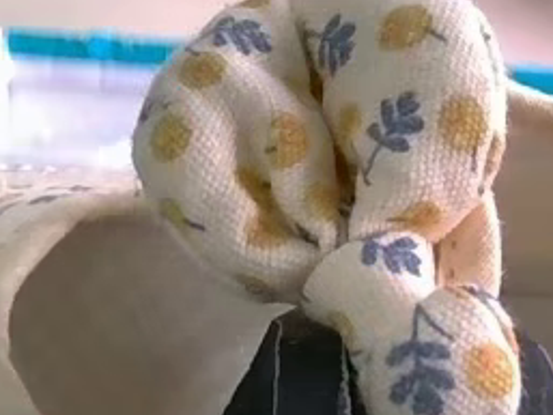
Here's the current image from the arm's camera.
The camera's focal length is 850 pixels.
What's the distance to the surface at (360, 226) from the camera position? Use cm. Use a full sentence. Answer: The z-distance from the camera to the surface at (360, 226) is 8.6 cm.
What's the camera's distance to the surface at (431, 327)? Use cm. Use a full sentence. Answer: Looking through the camera, the surface at (431, 327) is about 7.3 cm away.
The surface at (429, 244) is how far from the camera? Use cm. Use a full sentence. Answer: From the look of it, the surface at (429, 244) is 8.6 cm from the camera.
In the actual world, the surface at (407, 342) is how far from the surface at (360, 226)? Use cm. Use a full sentence. Answer: The surface at (360, 226) lies at a distance from the surface at (407, 342) of about 1.7 cm.
Please compute the straight-line distance between the surface at (431, 327) and the surface at (414, 24). Use cm. Use a full sentence. Answer: The Euclidean distance from the surface at (431, 327) to the surface at (414, 24) measures 3.6 cm.
what depth is the surface at (282, 222) at
Use cm. Use a full sentence. Answer: The image puts the surface at (282, 222) at a depth of 9.1 cm.
Tell me the distance from the viewpoint to the surface at (407, 342). Use cm. Use a full sentence. Answer: The surface at (407, 342) sits 7.2 cm from the camera.
What is the distance between the camera and the surface at (414, 24)? Use cm. Use a full sentence. Answer: The surface at (414, 24) is at a depth of 9.2 cm.
